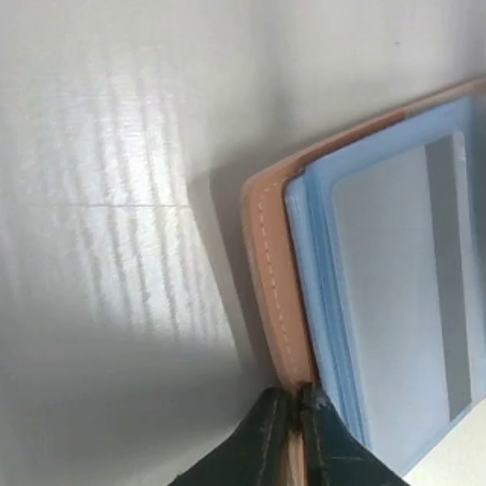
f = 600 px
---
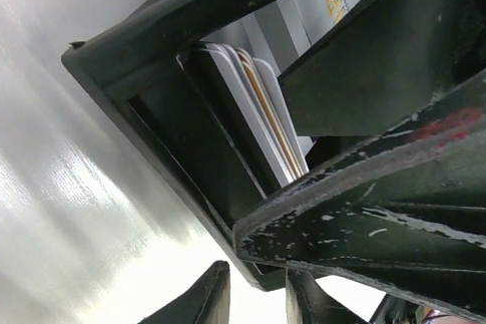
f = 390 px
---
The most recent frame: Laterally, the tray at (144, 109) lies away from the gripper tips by 3.1 cm to the left.
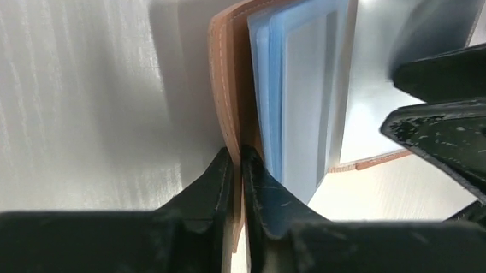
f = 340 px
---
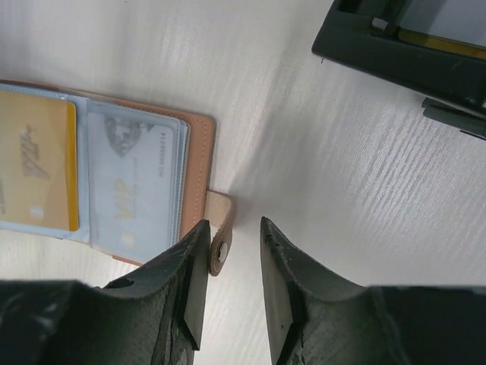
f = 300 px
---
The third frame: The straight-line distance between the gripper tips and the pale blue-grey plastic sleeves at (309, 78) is 4.6 cm.
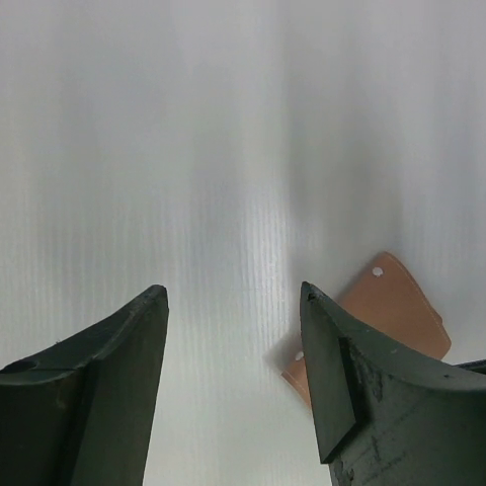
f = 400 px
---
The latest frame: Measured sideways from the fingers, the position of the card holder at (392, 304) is 10.3 cm to the right.
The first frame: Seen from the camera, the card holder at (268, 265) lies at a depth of 13.1 cm.
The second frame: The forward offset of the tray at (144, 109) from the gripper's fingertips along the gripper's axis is 1.0 cm.
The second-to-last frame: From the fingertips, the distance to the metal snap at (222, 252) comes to 1.5 cm.
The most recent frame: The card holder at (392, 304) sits 25.4 cm from the camera.
